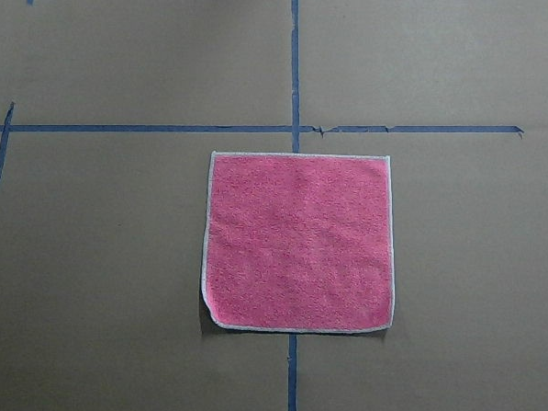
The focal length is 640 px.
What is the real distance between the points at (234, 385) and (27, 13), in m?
0.631
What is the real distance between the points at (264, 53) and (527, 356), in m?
0.546
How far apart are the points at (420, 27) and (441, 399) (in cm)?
53.7
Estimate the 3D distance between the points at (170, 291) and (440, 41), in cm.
52.8
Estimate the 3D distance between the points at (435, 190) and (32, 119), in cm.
56.6
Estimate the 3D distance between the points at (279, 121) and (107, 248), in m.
0.287
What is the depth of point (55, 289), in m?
0.814
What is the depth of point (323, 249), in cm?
83.0
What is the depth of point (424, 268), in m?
0.829
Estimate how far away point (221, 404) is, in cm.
76.4
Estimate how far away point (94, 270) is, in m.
0.822
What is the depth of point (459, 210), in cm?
85.5
